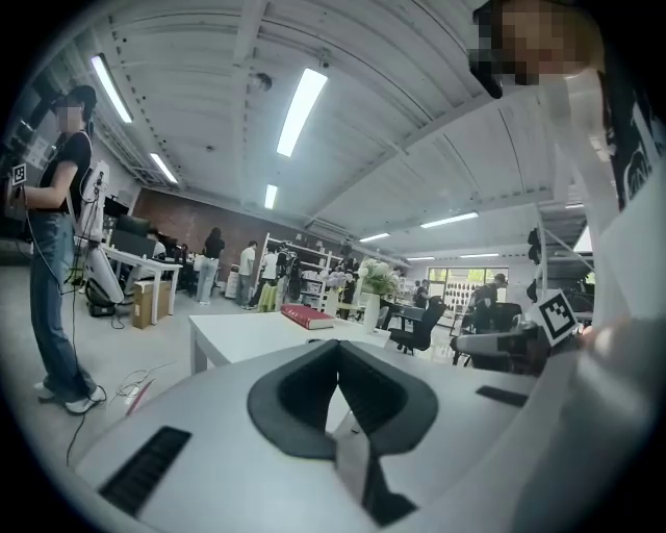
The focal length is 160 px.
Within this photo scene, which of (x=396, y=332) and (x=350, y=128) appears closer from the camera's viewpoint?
(x=350, y=128)

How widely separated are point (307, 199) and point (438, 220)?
3034 mm

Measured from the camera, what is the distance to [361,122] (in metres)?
1.363

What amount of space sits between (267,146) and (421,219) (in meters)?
3.597

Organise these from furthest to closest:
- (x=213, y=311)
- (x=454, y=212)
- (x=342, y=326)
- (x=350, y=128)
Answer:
1. (x=454, y=212)
2. (x=213, y=311)
3. (x=350, y=128)
4. (x=342, y=326)

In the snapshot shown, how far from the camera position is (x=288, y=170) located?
8.694 ft

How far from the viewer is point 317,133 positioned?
1.765 metres

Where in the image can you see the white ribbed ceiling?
(416, 61)

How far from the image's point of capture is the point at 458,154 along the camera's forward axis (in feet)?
4.967

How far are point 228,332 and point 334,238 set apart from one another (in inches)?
197.37

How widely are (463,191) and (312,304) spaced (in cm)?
470.8

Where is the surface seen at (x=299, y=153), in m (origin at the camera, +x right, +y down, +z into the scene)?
(-0.588, -1.825, 2.199)

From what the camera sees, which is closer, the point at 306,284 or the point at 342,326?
the point at 342,326

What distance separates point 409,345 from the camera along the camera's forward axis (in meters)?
1.855

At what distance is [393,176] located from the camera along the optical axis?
2348 millimetres

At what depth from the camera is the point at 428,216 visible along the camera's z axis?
3305 mm

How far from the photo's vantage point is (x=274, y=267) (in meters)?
3.554

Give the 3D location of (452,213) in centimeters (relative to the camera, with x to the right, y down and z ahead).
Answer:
(254.6, -113.4, 287.7)
